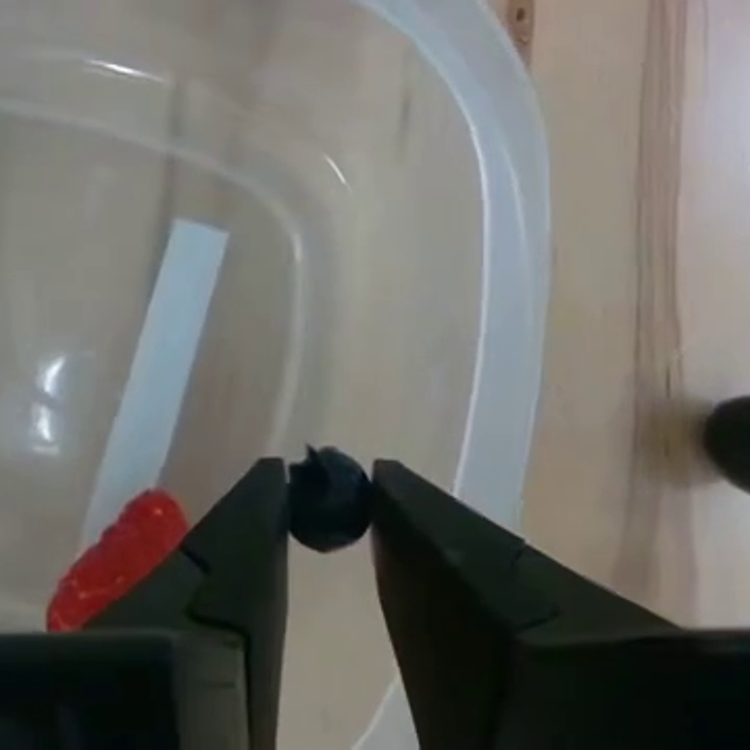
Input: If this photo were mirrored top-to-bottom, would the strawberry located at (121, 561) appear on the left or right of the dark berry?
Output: Left.
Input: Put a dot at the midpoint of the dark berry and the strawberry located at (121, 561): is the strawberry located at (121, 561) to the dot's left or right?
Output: Left.
